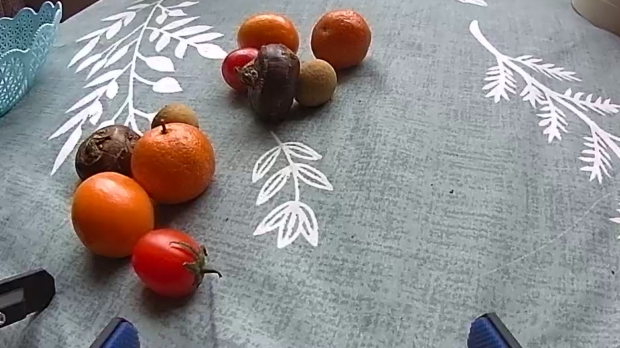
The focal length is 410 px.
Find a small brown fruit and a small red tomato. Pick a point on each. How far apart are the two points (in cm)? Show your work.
Small brown fruit: at (314, 89), depth ~ 21.7 cm
Small red tomato: at (167, 257), depth ~ 14.1 cm
Difference in the image plane ~ 9.8 cm
Depth difference = 21.7 - 14.1 = 7.6 cm
Distance = sqrt(difference in the image plane**2 + depth difference**2) = sqrt(9.8**2 + 7.6**2) = 12.4 cm
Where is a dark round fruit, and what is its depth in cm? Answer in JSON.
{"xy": [108, 146], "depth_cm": 19.6}
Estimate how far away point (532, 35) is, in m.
0.26
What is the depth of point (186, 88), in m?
0.26
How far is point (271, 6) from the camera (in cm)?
33.4
